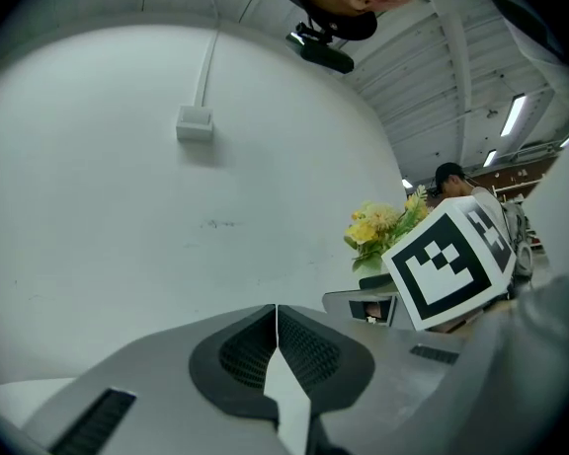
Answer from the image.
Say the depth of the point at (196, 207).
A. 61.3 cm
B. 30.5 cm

B.

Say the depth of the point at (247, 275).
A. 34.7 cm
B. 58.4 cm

A.

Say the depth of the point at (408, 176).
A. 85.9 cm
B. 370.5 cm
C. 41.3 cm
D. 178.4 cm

B.

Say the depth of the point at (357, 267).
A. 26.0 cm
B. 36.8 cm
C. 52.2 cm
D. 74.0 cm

A.

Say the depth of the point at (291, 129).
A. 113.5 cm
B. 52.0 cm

B.

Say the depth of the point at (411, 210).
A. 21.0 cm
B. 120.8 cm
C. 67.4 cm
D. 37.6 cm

A.

